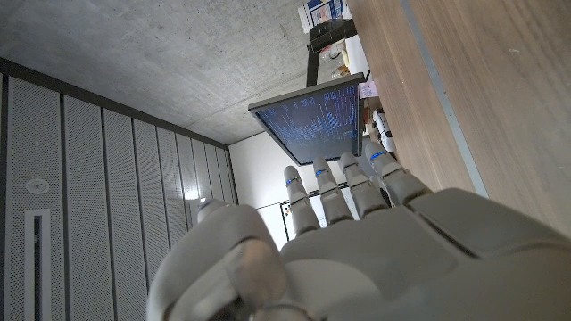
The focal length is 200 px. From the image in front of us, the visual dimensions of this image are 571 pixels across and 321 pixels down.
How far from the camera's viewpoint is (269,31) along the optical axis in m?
1.25

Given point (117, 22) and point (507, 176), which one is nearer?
point (507, 176)

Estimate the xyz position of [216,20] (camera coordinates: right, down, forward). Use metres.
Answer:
(-0.391, -0.766, 1.102)

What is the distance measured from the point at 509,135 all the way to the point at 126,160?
71.70 inches

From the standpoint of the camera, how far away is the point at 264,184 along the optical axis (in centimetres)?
243.6

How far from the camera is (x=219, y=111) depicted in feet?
6.18

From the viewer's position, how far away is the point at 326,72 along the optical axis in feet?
5.98

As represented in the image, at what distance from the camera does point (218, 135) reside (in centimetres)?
227.3

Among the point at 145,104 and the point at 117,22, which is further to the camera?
the point at 145,104

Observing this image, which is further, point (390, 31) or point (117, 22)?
point (117, 22)

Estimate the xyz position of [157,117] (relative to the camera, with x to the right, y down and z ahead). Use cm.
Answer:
(-112.8, -42.8, 172.9)

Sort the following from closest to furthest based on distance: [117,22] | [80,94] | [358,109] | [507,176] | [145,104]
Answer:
[507,176] < [358,109] < [117,22] < [80,94] < [145,104]

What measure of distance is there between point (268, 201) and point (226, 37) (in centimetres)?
161.4

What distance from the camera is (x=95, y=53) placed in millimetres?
1106

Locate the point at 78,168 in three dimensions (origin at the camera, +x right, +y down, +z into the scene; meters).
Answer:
(-1.209, -0.013, 1.147)

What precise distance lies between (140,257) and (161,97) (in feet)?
3.51

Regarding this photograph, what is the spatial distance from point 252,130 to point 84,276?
1.77 metres

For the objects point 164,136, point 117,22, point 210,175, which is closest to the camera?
point 117,22

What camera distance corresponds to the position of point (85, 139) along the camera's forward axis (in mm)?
1220

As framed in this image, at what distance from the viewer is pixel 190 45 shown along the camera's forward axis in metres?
1.19

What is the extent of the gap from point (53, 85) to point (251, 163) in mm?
1683

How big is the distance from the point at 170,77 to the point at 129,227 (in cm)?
97.4

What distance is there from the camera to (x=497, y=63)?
0.508 ft
